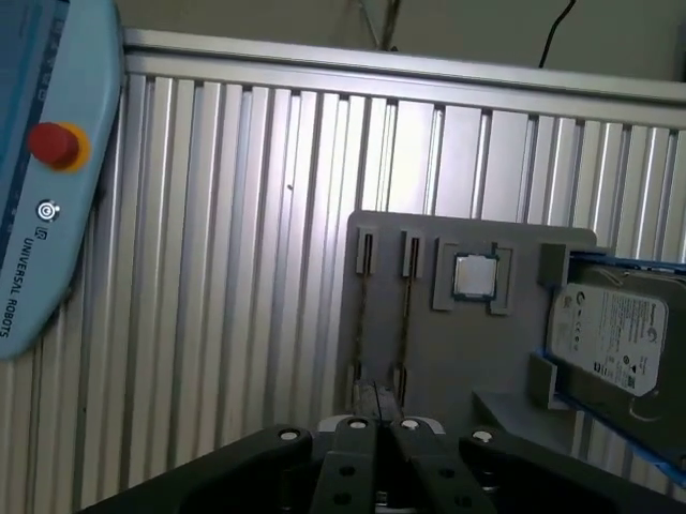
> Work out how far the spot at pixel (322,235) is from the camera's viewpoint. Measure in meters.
0.352 meters
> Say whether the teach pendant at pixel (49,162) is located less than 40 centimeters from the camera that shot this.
Yes
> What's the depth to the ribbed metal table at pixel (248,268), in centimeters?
35.4 centimeters
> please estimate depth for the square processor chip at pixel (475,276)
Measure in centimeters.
33.6 centimeters
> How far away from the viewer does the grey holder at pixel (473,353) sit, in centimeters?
35.1 centimeters
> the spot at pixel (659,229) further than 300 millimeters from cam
Yes
